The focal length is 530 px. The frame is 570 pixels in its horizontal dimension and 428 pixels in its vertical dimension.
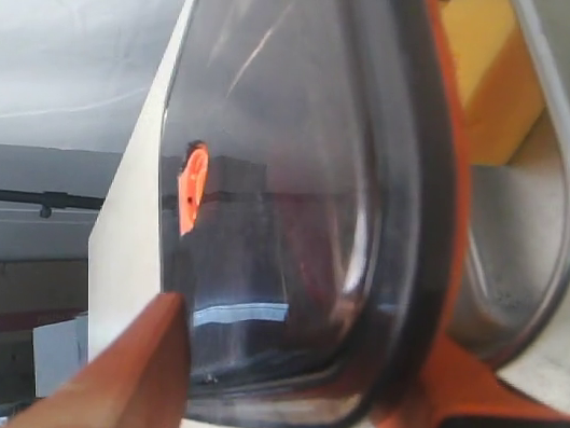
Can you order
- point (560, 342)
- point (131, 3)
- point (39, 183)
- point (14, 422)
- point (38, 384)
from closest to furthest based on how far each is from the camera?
1. point (14, 422)
2. point (560, 342)
3. point (131, 3)
4. point (39, 183)
5. point (38, 384)

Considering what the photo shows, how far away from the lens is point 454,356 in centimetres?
8.8

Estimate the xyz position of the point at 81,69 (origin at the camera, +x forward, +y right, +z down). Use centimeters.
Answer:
(67.9, -26.5, -18.8)

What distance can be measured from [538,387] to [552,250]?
0.04 meters

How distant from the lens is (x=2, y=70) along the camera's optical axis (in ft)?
2.15

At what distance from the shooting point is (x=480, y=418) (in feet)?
0.23

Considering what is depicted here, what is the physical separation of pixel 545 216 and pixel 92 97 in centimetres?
68.9

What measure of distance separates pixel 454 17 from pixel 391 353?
0.392ft

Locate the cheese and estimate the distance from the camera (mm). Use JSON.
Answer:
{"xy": [477, 67], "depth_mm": 152}

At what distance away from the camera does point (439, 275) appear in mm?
69

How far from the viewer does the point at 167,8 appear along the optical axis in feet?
2.01

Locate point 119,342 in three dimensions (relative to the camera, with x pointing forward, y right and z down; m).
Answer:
(0.093, -0.029, 0.022)

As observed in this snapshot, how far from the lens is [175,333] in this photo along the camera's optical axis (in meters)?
0.11

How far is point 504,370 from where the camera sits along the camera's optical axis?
173 millimetres

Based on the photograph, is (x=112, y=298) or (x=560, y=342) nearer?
(x=560, y=342)

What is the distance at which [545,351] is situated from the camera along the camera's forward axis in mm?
161

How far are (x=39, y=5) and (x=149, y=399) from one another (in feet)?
1.99

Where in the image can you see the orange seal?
(460,164)

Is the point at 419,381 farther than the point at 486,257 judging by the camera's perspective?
No
